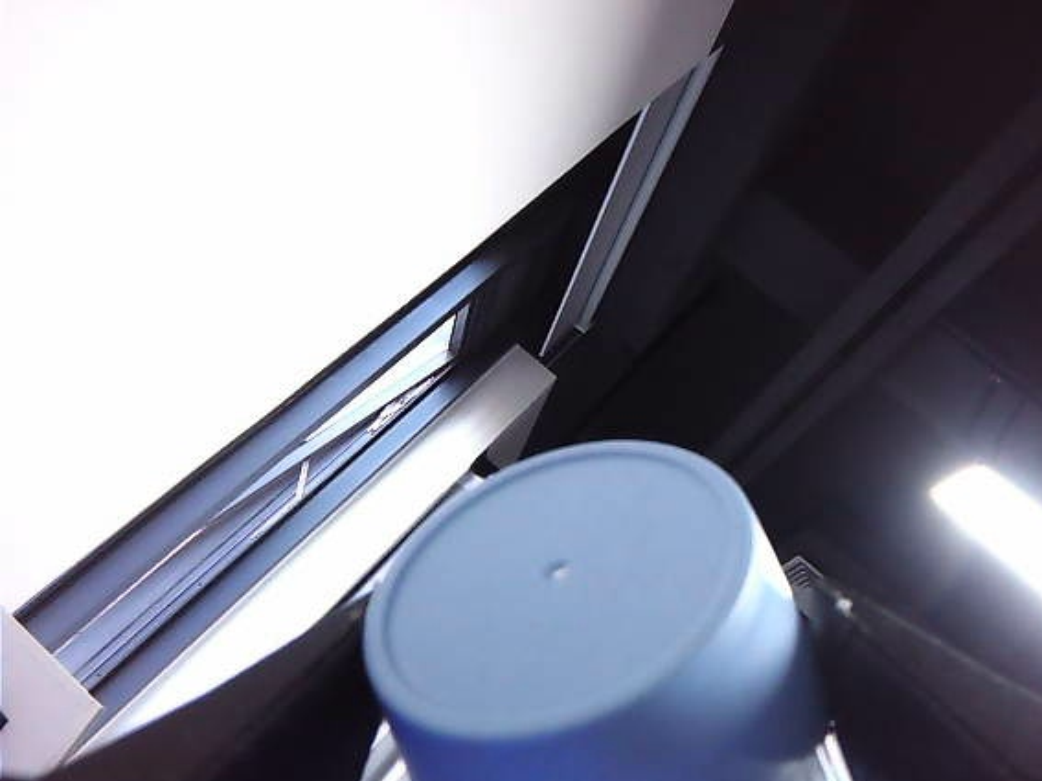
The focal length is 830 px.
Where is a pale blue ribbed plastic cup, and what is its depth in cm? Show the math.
Position in the image: (585, 647)
Edges: (404, 755), (787, 592)
Size in pixels = sqrt((787 - 404)^2 + (755 - 592)^2) = 416 px
Actual size ≈ 5.3 cm
Distance from the camera = focal length * actual size / size in pixels = 830 * 5.3 / 416 = 10.6 cm
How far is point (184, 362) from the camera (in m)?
1.05
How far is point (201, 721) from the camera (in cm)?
8.9
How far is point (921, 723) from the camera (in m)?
0.10
